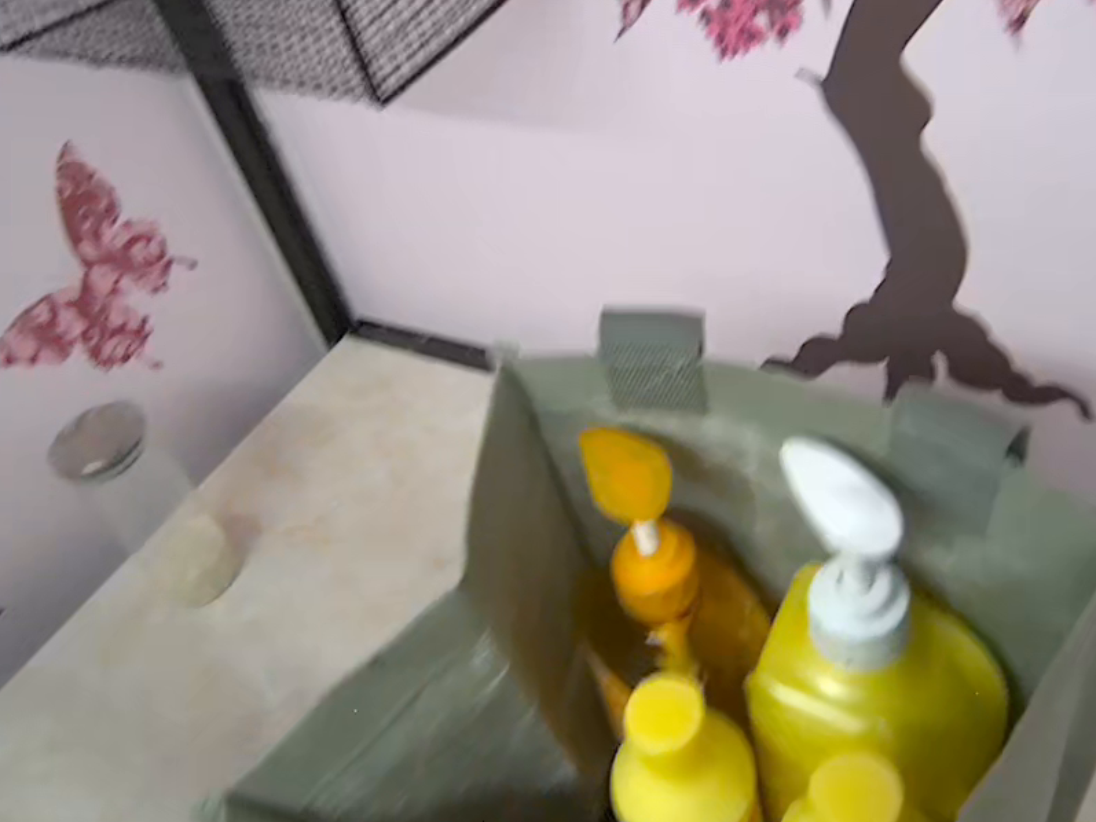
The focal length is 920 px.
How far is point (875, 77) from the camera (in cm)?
53.6
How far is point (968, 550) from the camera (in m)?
0.310
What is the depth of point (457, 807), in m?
0.384
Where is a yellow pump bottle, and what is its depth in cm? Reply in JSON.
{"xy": [880, 675], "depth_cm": 32.7}
